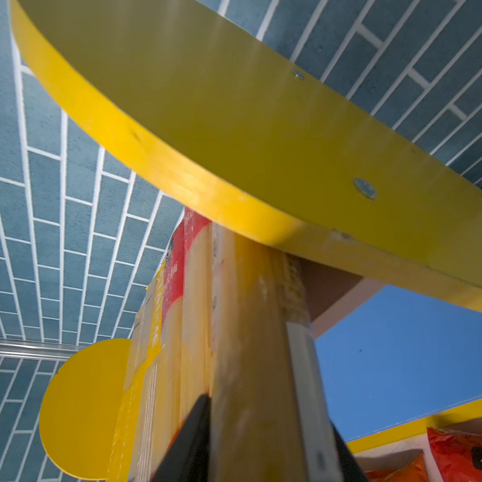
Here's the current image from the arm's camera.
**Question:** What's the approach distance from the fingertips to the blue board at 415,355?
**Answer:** about 0.183 m

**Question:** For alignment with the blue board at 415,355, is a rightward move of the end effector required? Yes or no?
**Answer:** yes

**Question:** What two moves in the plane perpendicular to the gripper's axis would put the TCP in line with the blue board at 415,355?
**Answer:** right by 0.206 m, then down by 0.173 m

